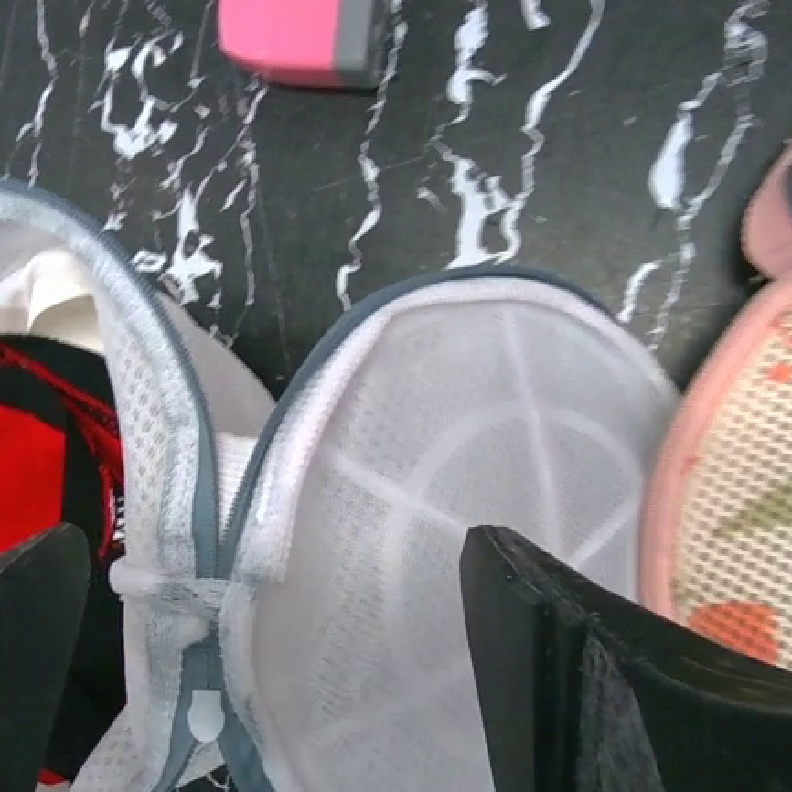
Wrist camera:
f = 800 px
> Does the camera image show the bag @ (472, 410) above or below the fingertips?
In the camera image, the bag @ (472, 410) is above the fingertips.
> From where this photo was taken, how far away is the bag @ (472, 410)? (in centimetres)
19.0 cm or so.
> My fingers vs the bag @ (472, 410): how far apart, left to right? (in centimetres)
From here, 4.7 cm right.
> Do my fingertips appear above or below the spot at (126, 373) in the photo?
The fingertips appear below the spot at (126, 373) in the photo.
